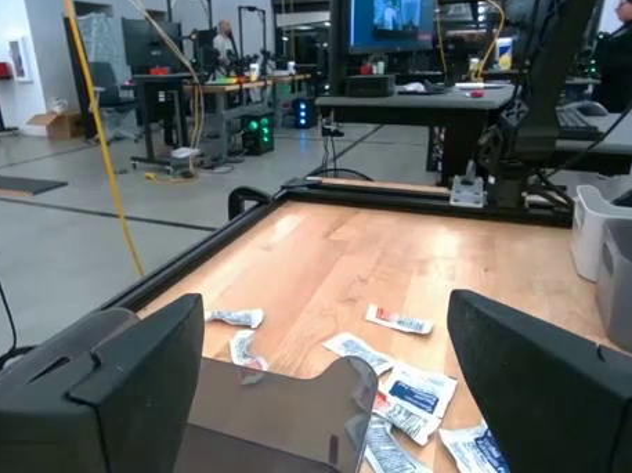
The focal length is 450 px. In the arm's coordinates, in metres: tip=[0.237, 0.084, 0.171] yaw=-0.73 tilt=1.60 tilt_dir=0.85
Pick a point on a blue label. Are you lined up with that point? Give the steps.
Blue label: pixel (418, 397)
Where the gripper would land if it went straight down: below the image
Gap right in the image: about 0.086 m
Gap up in the image: about 0.178 m
Image right, in the arm's axes = (cos(yaw), sin(yaw)) = (cos(-0.73), sin(-0.73)) = (0.745, -0.667)
Image up, in the arm's axes = (-sin(yaw), cos(yaw)) = (0.667, 0.745)
Move = gap right * image right + gap up * image up = 0.086 * (0.745, -0.667) + 0.178 * (0.667, 0.745) = (0.183, 0.075) m
Goal = tip + move = (0.237, 0.084) + (0.183, 0.075) = (0.420, 0.159) m
Length of the move = sqrt(0.183^2 + 0.075^2) = 0.198 m
Lined up (within 0.02 m)? 0.198 >= 0.02, so no
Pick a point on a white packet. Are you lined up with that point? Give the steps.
White packet: pixel (347, 346)
Where the gripper would land if it went straight down: below the image
Gap right in the image: about 0.042 m
Gap up in the image: about 0.246 m
Image right, in the arm's axes = (cos(yaw), sin(yaw)) = (cos(-0.73), sin(-0.73)) = (0.745, -0.667)
Image up, in the arm's axes = (-sin(yaw), cos(yaw)) = (0.667, 0.745)
Move = gap right * image right + gap up * image up = 0.042 * (0.745, -0.667) + 0.246 * (0.667, 0.745) = (0.195, 0.155) m
Goal = tip + move = (0.237, 0.084) + (0.195, 0.155) = (0.432, 0.239) m
Length of the move = sqrt(0.195^2 + 0.155^2) = 0.249 m
Lined up (within 0.02 m)? 0.249 >= 0.02, so no
